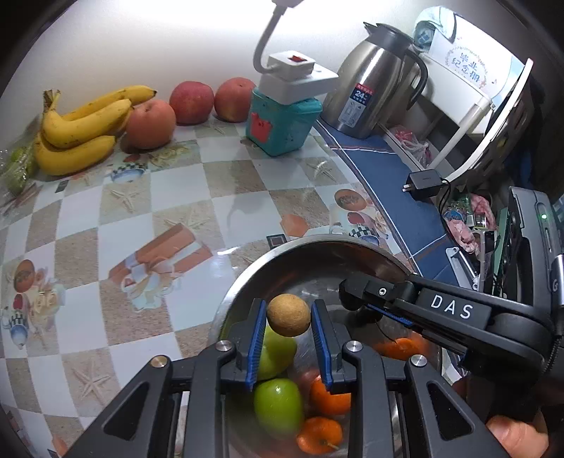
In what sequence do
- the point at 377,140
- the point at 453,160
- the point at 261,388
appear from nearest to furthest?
the point at 261,388, the point at 377,140, the point at 453,160

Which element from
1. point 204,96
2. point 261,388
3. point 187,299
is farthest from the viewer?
point 204,96

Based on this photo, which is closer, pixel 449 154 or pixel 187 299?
pixel 187 299

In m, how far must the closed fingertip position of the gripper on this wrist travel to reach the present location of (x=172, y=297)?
0.10

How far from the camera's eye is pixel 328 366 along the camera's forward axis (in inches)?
2.67

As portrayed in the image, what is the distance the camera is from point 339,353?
0.234ft

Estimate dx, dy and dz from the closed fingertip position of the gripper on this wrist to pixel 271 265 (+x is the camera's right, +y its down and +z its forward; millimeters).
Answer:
(-11, -21, 44)

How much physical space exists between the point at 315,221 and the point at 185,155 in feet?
0.61

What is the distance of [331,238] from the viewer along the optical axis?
20.1 centimetres

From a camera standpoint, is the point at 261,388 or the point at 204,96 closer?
the point at 261,388

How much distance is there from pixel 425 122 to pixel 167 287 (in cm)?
89.4

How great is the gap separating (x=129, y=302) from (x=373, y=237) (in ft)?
0.92

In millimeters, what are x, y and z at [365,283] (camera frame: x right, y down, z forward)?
(58, 26, 149)

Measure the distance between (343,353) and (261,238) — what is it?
0.16 m

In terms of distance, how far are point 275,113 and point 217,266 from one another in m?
0.19

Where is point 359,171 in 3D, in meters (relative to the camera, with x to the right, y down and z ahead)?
(0.124, -0.130, 0.336)

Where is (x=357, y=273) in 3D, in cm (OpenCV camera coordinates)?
(5.6, 2.0, 16.2)

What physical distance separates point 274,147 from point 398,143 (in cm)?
39.4

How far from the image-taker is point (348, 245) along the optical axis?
20.6 cm

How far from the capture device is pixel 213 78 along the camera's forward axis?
0.934 ft

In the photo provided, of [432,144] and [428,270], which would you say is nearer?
[428,270]

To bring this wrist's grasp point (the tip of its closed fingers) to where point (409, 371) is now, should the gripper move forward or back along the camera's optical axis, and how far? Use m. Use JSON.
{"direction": "back", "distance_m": 0.073}

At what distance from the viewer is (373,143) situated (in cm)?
42.2

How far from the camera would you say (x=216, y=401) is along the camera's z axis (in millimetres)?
48

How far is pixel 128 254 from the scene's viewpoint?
0.17 metres

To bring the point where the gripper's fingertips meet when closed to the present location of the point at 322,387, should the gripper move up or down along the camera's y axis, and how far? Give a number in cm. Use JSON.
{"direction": "down", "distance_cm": 7.1}

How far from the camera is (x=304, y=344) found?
0.18 meters
